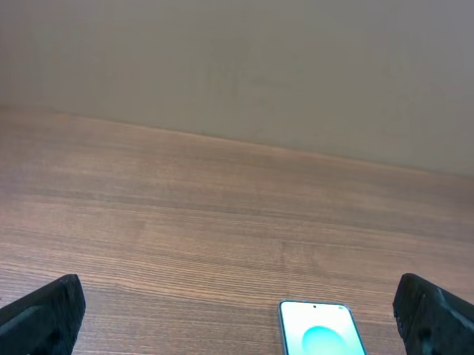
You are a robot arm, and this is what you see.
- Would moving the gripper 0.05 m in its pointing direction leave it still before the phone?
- yep
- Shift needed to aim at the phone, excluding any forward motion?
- 0.068 m right / 0.169 m down
